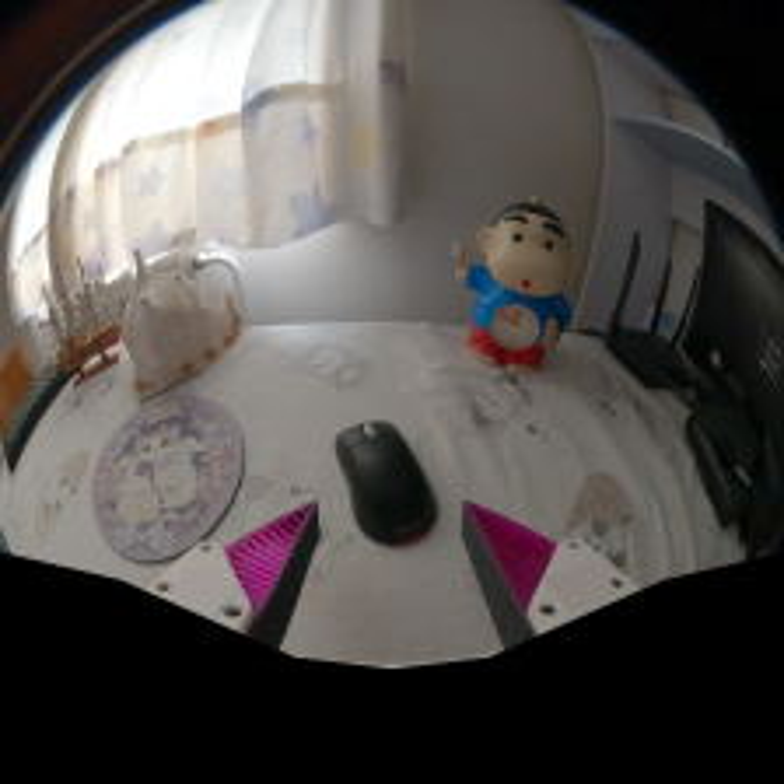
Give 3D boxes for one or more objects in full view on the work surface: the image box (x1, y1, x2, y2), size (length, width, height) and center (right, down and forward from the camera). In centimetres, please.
black computer mouse: [336, 420, 438, 546], [11.0, 6.3, 3.2], [-0.9, 7.5, 24.9] cm

